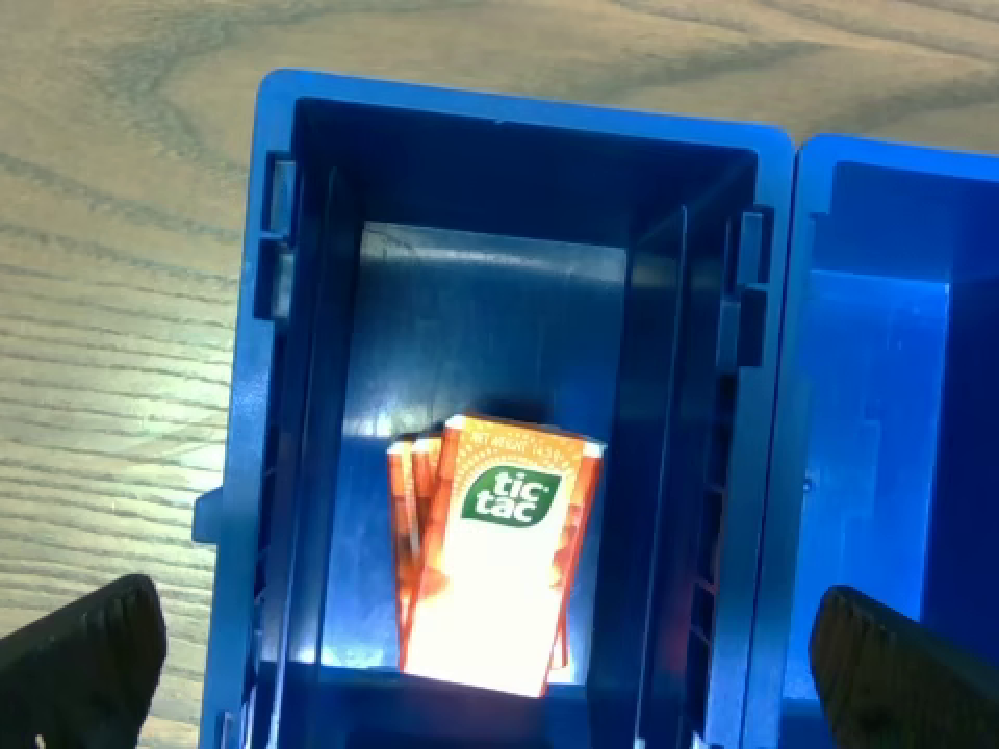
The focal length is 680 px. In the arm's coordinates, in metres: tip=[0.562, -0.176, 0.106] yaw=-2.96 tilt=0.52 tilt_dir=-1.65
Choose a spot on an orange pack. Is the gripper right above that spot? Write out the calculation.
Orange pack: pixel (517, 471)
Going straight down, the gripper lands at: (453, 542)
Offset right in the picture ≈ 0.013 m
Offset up in the picture ≈ 0.016 m
Picture right, in the arm's axes = (cos(yaw), sin(yaw)) = (cos(-2.96), sin(-2.96)) = (-0.984, -0.181)
Picture up, in the arm's axes = (-sin(yaw), cos(yaw)) = (0.181, -0.984)
Move = offset right × picture right + offset up × picture up = 0.013 × (-0.984, -0.181) + 0.016 × (0.181, -0.984) = (-0.010, -0.018) m
Target = tip + move = (0.562, -0.176) + (-0.010, -0.018) = (0.552, -0.194) m
Length of the move = √((-0.010)² + (-0.018)²) = 0.021 m
Lined up (within 0.02 m)? 0.021 ≥ 0.02, so no
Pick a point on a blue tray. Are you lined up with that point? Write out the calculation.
Blue tray: pixel (858, 392)
Going straight down, the gripper lands at: (453, 542)
Offset right in the picture ≈ 0.122 m
Offset up in the picture ≈ 0.035 m
Picture right, in the arm's axes = (cos(yaw), sin(yaw)) = (cos(-2.96), sin(-2.96)) = (-0.984, -0.181)
Picture up, in the arm's axes = (-sin(yaw), cos(yaw)) = (0.181, -0.984)
Move = offset right × picture right + offset up × picture up = 0.122 × (-0.984, -0.181) + 0.035 × (0.181, -0.984) = (-0.114, -0.057) m
Target = tip + move = (0.562, -0.176) + (-0.114, -0.057) = (0.448, -0.233) m
Length of the move = √((-0.114)² + (-0.057)²) = 0.127 m
Lined up (within 0.02 m)? 0.127 ≥ 0.02, so no
